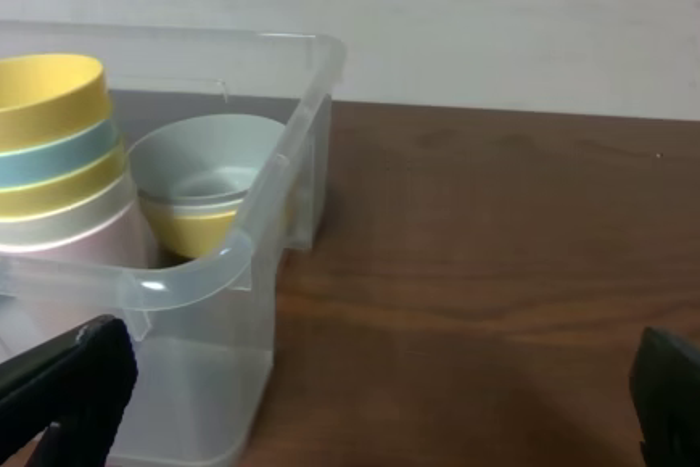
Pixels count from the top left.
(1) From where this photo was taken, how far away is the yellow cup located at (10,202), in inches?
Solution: 8.9
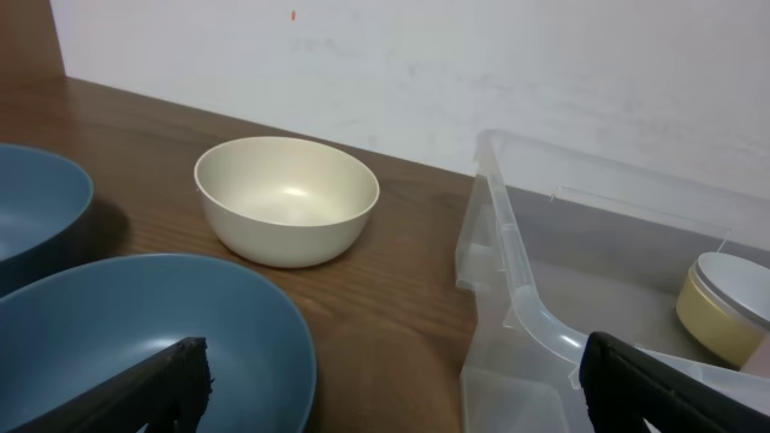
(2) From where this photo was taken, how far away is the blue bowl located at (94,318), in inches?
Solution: 9.2
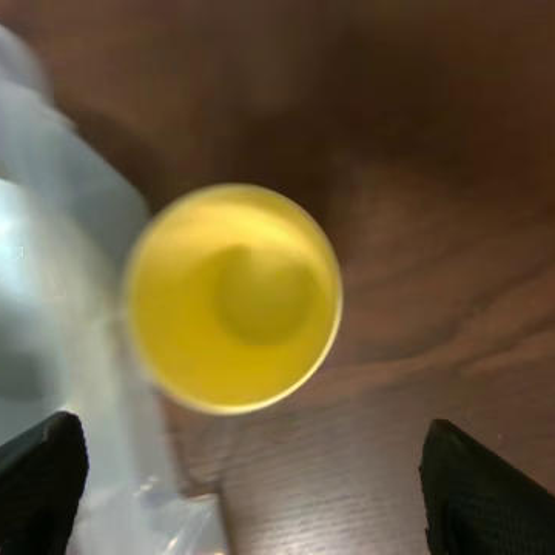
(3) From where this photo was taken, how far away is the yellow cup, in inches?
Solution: 9.7
